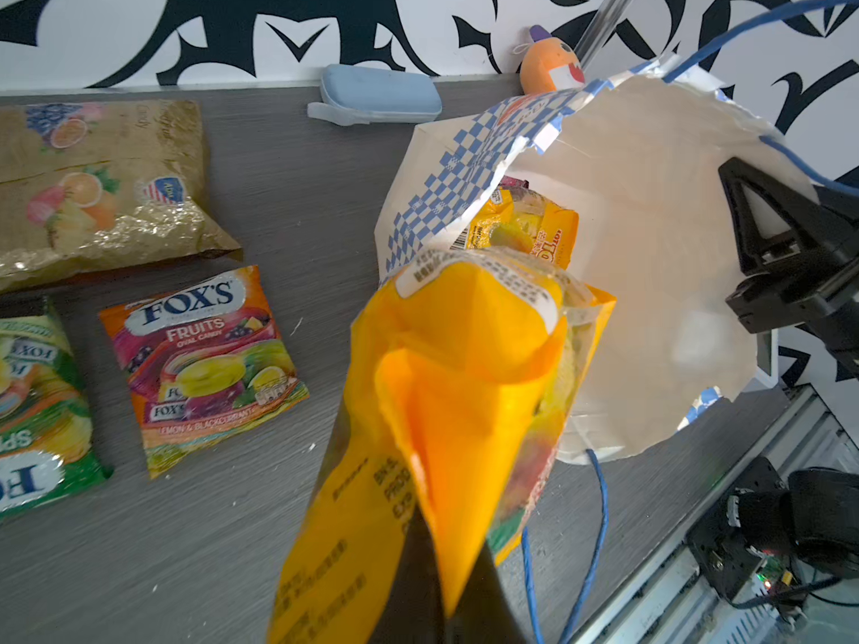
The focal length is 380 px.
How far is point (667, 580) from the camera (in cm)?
42.8
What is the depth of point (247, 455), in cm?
34.9
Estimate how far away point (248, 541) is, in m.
0.323
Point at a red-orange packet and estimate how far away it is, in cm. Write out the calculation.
Position in the image: (199, 348)
Opposite edges: (183, 289), (229, 435)
Size in the image = sqrt((229 - 183)**2 + (435 - 289)**2) = 153 px
Actual size ~ 13.6 cm
Depth = focal length * actual size / size in the image = 380 * 13.6 / 153 = 33.8 cm
